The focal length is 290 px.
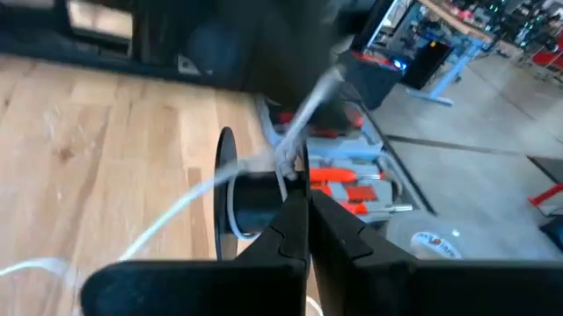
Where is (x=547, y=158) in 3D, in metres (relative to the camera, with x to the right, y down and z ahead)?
(2.998, 0.027, 3.161)

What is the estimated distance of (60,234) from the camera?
9.28 inches

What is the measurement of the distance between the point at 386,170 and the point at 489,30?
316.7cm

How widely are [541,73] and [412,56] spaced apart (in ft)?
13.53

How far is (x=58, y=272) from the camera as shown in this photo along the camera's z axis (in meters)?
0.22

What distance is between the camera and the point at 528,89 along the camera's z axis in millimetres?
4983

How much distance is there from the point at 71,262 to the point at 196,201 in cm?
11.7

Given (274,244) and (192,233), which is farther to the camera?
(192,233)

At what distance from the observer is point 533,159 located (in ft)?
9.88

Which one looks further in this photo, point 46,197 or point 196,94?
point 196,94

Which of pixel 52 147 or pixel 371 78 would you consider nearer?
pixel 52 147

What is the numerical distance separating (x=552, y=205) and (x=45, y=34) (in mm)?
3344

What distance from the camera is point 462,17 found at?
267.6 cm

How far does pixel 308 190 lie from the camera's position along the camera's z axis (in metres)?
0.10

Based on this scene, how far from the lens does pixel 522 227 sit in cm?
203.8

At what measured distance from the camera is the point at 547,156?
3.18 m

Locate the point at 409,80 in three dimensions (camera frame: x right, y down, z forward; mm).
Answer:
(1449, -854, 3179)

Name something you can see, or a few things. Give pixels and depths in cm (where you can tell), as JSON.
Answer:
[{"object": "spool", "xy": [244, 206], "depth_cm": 11.5}, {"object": "cord", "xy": [288, 167]}]
